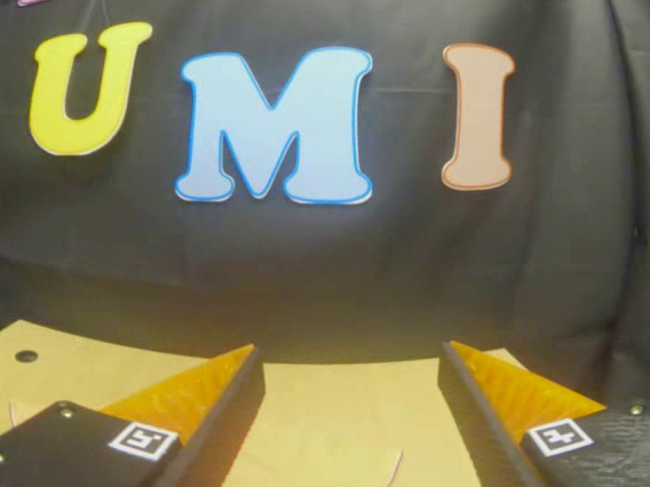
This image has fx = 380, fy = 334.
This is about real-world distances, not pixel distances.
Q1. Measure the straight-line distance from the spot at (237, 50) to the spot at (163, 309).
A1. 586 millimeters

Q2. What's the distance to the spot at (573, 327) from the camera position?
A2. 594 millimeters

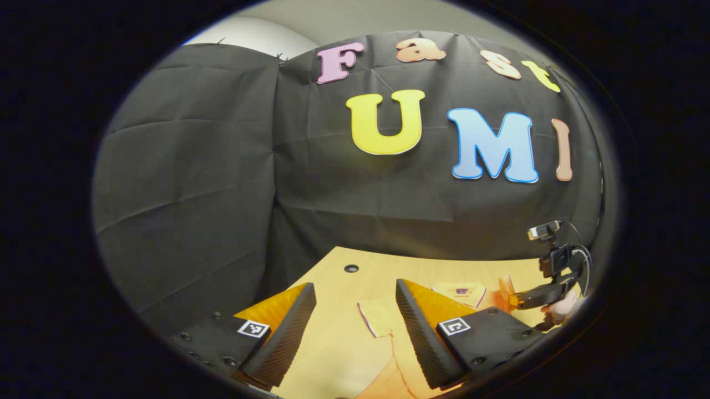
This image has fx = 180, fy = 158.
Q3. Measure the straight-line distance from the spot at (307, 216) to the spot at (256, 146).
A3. 555 millimeters

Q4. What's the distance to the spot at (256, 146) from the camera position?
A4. 860 millimeters

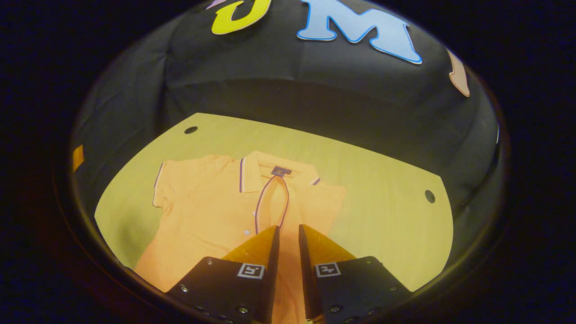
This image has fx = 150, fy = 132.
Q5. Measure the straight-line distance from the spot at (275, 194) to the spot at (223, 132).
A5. 324 millimeters

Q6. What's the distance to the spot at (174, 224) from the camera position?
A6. 185 millimeters

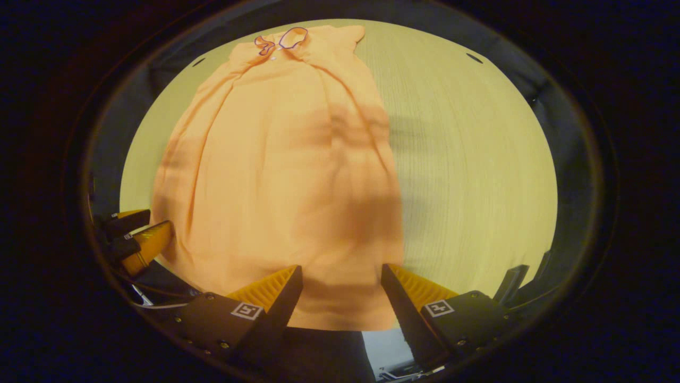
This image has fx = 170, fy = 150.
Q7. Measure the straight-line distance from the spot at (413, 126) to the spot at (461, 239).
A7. 132 millimeters

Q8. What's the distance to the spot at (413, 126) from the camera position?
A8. 143 millimeters

